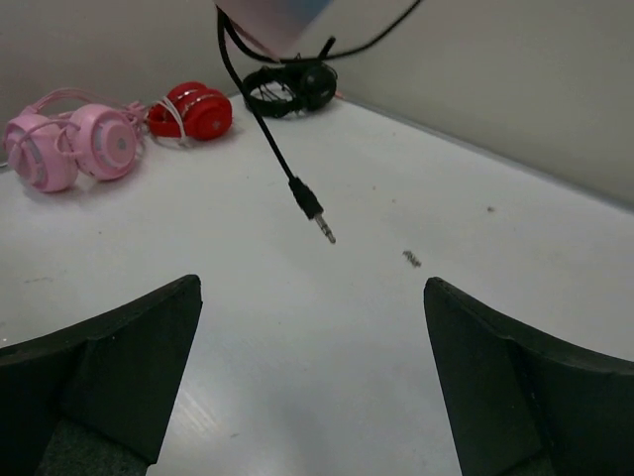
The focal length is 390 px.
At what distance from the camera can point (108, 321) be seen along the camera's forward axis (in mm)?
96

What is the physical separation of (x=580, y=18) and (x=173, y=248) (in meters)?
0.632

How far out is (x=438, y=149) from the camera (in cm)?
69.0

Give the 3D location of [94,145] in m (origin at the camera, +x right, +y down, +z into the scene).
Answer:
(-0.309, -0.120, 0.516)

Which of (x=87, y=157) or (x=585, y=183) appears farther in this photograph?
(x=585, y=183)

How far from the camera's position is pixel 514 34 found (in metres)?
0.603

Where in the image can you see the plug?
[312, 210]

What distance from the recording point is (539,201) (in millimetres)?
579

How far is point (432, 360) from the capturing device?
1.215 ft

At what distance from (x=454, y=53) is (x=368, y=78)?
20.8 cm

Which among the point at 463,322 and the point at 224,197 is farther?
the point at 224,197

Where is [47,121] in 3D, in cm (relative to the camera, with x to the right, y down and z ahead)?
(-35.0, -14.3, 48.2)

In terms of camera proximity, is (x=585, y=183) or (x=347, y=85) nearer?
(x=585, y=183)

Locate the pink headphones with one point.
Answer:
[69, 150]

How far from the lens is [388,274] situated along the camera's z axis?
1.491 feet

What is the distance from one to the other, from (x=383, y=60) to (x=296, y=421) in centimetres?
71.0

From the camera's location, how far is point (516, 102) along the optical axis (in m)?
0.651

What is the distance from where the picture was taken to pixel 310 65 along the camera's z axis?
78.0 cm

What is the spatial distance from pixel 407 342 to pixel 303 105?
0.524m
